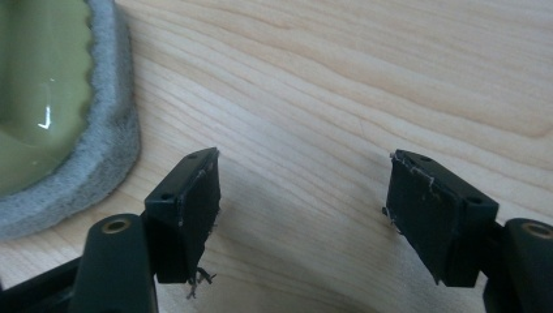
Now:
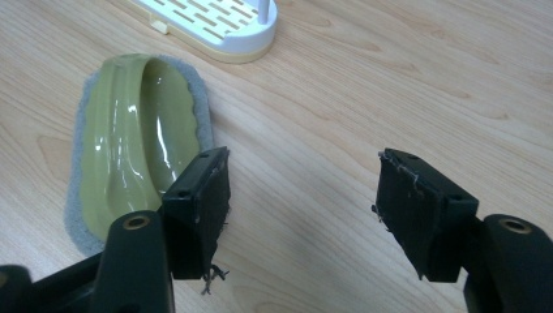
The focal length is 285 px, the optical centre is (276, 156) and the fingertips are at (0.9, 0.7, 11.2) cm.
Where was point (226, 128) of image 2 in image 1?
[153, 55]
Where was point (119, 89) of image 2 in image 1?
out of view
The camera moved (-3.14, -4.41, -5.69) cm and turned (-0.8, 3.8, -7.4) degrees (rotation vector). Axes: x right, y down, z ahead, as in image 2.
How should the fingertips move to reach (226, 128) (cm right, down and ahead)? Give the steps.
Match in image 1: (153, 55)
Lens distortion: small
With the camera's turn undone = (153, 55) rotated by (0.8, -3.8, 7.4) degrees = (144, 31)
Parallax in y = 31 − 128 = -97 px
Pixels from centre = 31 − 156 = -125 px
Depth = (focal length × move down − pixels from centre × move ahead) ÷ parallax = (285 × (-4.41) − (-125) × (-5.69)) ÷ (-97) = (-1256.85 − 711.25) ÷ (-97) = -1968.1 ÷ (-97) = 20.3 cm
Right of the camera = (x − centre x) × depth ÷ focal length = (226 − 276) × 20.3 ÷ 285 = -3.6 cm
Down from the camera = (y − centre y) × depth ÷ focal length = (128 − 156) × 20.3 ÷ 285 = -2.0 cm
From the fingertips = (right, down, depth) − fingertips = (-3.6, -2.0, 20.3) − (0.9, 0.7, 11.2) = (-4.5, -2.7, 9.1) cm
Between the fingers? no
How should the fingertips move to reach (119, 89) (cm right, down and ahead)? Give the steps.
Match in image 1: out of view, so can't triangulate
Depth ≈ 13.7 cm
Right of the camera = (x − centre x) × depth ÷ focal length = (119 − 276) × 13.7 ÷ 285 = -7.5 cm
Down from the camera = (y − centre y) × depth ÷ focal length = (89 − 156) × 13.7 ÷ 285 = -3.2 cm
From the fingertips = (right, down, depth) − fingertips = (-7.5, -3.2, 13.7) − (0.9, 0.7, 11.2) = (-8.4, -3.9, 2.5) cm
Between the fingers? no
